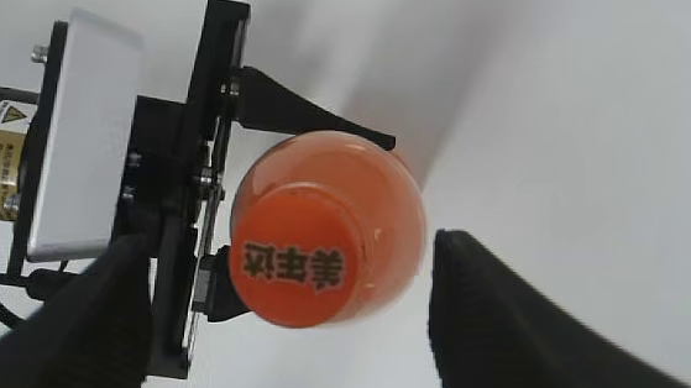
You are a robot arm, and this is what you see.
Between the label at [11, 120] and the bottle at [329, 226], how far is it?
Answer: 0.163 m or so.
Can you estimate how wide the orange cap at [297, 256] actually is?
Answer: Something like 0.029 m.
